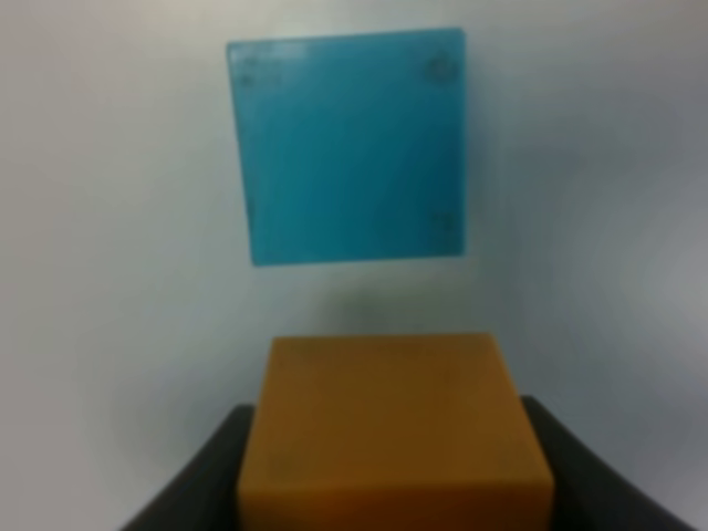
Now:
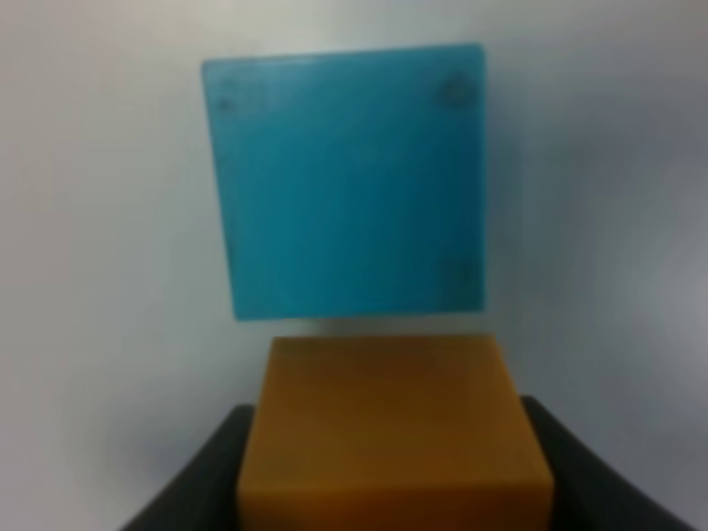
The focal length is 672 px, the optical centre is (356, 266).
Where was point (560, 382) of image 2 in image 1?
[531, 335]
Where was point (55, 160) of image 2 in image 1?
[80, 137]
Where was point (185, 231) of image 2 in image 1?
[196, 201]
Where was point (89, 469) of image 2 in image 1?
[108, 420]
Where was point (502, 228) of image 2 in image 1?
[478, 196]
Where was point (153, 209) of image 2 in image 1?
[167, 181]
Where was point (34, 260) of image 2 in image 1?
[61, 228]
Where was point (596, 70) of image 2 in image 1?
[558, 55]
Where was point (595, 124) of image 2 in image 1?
[558, 103]
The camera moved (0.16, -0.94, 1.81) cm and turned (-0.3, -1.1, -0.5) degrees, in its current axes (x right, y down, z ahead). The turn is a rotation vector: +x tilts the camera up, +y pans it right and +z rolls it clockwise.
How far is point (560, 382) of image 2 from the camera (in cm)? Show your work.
In image 1: (531, 335)
Lens distortion: small
Without the rotation = (531, 335) rotated by (0.3, 1.1, 0.5) degrees = (544, 333)
Disparity in y = 333 − 382 = -49 px
Pixels from centre = 333 − 266 = 67 px
Depth = (focal length × move down − pixels from centre × move ahead) / disparity = (672 × (-0.94) − 67 × 1.81) / (-49) = (-631.68 − 121.27) / (-49) = -752.95 / (-49) = 15.4 cm
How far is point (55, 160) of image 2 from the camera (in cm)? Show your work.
In image 1: (80, 137)
Lens distortion: small
Without the rotation = (80, 137) rotated by (0.3, 1.1, 0.5) degrees = (96, 132)
Disparity in x = 96 − 55 = 41 px
Pixels from centre = 96 − 356 = -260 px
Depth = (focal length × move right − pixels from centre × move ahead) / disparity = (672 × 0.16 − (-260) × 1.81) / 41 = (107.52 − (-470.6)) / 41 = 578.12 / 41 = 14.1 cm
